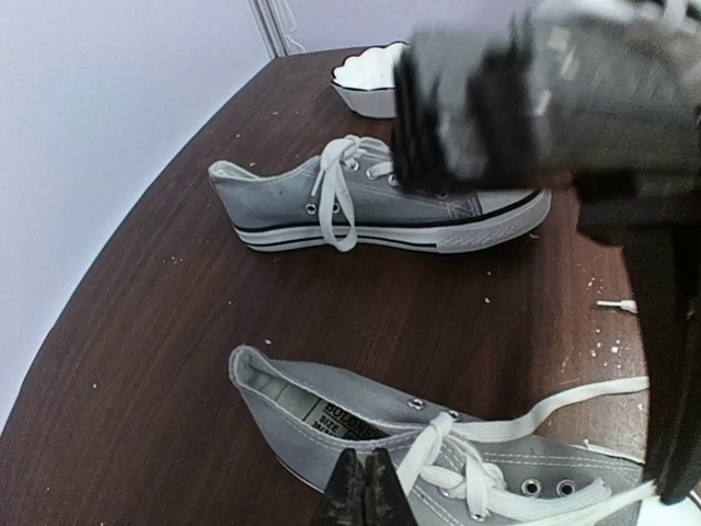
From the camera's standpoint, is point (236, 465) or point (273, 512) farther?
point (236, 465)

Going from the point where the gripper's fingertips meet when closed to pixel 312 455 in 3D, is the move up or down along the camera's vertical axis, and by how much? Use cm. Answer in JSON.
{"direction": "down", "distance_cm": 2.7}

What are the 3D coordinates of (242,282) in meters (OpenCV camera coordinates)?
(-0.095, 0.007, 0.288)

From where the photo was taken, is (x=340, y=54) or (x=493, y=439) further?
(x=340, y=54)

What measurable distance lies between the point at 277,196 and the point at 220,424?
0.534 ft

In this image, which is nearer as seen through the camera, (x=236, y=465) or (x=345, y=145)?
(x=236, y=465)

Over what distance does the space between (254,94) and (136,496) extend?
0.541 m

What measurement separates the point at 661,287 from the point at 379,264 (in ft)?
0.667

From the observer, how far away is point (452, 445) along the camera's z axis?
124 millimetres

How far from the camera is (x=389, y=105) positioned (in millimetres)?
360

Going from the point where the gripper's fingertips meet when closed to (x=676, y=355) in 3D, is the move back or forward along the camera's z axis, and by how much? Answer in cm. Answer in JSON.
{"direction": "back", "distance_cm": 2.1}

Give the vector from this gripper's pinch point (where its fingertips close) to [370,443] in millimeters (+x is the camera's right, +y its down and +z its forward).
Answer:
(3, 16, 47)

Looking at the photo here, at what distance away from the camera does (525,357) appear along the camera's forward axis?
0.203 metres

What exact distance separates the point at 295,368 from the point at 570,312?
0.173m

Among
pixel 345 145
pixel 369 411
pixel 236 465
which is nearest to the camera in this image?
pixel 369 411

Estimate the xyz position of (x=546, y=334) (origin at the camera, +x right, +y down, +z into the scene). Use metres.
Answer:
(0.116, 0.038, 0.208)

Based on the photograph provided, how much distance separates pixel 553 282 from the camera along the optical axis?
0.746ft

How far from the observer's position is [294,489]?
187 mm

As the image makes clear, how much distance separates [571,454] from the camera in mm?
133

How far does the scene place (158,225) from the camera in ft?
1.207

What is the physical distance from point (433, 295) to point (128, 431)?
0.252 metres

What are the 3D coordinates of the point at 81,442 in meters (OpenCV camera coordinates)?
(-0.236, 0.142, 0.228)

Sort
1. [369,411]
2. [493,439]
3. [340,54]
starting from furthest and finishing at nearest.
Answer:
[340,54] > [369,411] > [493,439]

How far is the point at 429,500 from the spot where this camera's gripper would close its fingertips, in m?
0.056

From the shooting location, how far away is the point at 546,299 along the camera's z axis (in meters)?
0.222

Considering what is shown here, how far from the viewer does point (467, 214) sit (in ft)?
0.753

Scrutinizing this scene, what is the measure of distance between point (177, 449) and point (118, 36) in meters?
0.500
